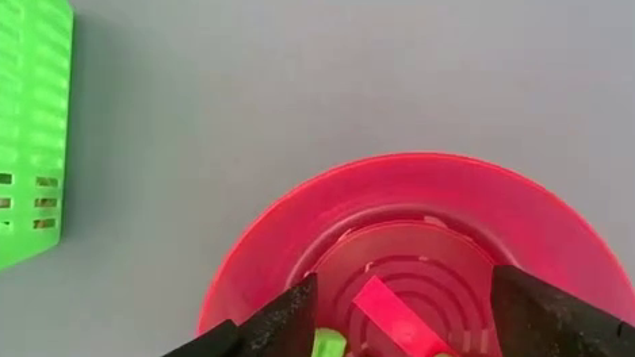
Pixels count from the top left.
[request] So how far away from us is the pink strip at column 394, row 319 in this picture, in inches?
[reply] The depth is 6.0 in.
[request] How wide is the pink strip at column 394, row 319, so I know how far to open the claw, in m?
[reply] About 0.012 m.
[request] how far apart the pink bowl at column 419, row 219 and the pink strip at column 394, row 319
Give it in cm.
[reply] Roughly 3.6 cm.
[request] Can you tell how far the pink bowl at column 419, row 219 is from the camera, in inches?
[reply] The camera is 5.9 in from the pink bowl at column 419, row 219.
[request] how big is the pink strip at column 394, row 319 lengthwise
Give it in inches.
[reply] About 1.3 in.
